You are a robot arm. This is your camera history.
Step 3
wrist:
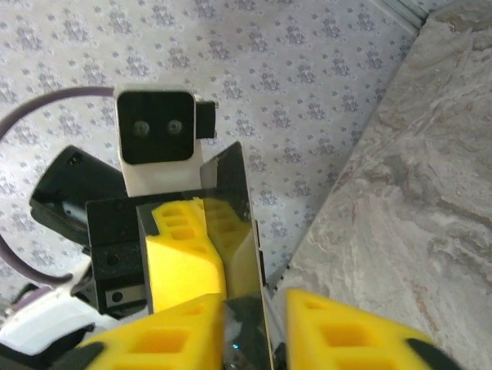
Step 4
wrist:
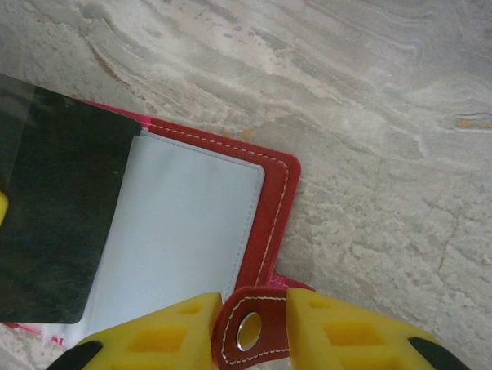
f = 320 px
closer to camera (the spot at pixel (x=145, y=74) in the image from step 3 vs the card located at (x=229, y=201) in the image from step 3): The card located at (x=229, y=201) in the image from step 3.
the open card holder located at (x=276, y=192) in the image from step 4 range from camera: 10.7cm.
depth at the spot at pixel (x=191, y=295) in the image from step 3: 12.4cm.
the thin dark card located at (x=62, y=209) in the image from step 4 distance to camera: 11.6cm.
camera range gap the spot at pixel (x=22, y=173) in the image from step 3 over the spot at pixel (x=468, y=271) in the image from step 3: 29.9cm.
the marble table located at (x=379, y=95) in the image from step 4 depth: 9.9cm.
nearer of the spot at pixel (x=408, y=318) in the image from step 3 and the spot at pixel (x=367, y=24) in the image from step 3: The spot at pixel (x=408, y=318) in the image from step 3.
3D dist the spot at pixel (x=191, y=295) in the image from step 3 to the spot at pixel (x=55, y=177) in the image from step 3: 16.5cm.
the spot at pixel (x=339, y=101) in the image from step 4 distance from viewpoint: 10.3cm.
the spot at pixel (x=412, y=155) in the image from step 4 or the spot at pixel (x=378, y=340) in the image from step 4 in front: The spot at pixel (x=378, y=340) in the image from step 4.
